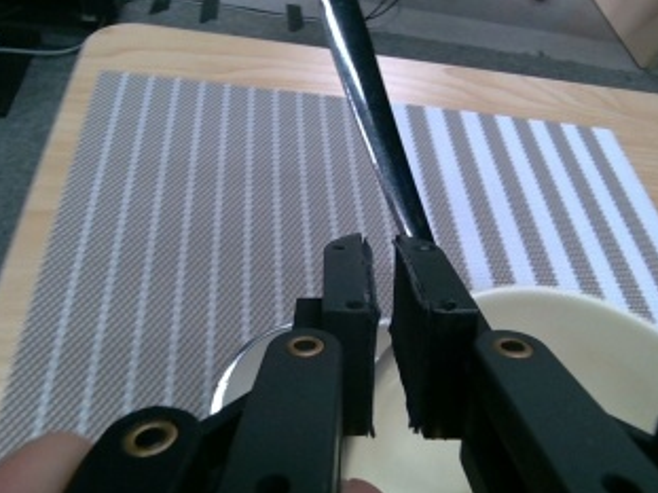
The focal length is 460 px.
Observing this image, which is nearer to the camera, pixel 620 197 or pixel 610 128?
pixel 620 197

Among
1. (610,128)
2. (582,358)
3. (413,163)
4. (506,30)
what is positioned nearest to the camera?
(582,358)

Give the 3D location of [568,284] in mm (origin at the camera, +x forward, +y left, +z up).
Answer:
(213, -113, -18)

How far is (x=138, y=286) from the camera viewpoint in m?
0.17

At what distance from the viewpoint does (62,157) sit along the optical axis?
200 mm

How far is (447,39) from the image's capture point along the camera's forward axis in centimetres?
151.2

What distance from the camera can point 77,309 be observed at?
0.17m

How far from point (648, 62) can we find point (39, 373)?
2.07 m

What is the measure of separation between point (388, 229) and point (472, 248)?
0.135ft

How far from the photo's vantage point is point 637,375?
125 mm

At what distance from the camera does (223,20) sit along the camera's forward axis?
4.347 feet

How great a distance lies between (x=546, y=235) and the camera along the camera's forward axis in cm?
22.7

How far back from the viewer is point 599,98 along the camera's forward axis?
1.006ft

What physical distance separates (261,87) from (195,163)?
0.07 m

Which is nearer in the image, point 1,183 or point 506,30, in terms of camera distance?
point 1,183

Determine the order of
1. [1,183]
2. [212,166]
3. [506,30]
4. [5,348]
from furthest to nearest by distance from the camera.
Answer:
[506,30]
[1,183]
[212,166]
[5,348]

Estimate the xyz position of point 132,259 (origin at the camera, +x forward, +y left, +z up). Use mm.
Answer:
(180, 77, -5)

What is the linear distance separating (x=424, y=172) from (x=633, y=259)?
0.12 m

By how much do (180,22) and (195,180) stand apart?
1286 mm

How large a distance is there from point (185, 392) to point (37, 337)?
0.06 meters

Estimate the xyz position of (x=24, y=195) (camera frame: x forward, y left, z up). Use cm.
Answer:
(92.7, 61.3, 10.2)

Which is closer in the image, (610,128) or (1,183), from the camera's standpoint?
(610,128)

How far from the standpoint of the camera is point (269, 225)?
0.20m
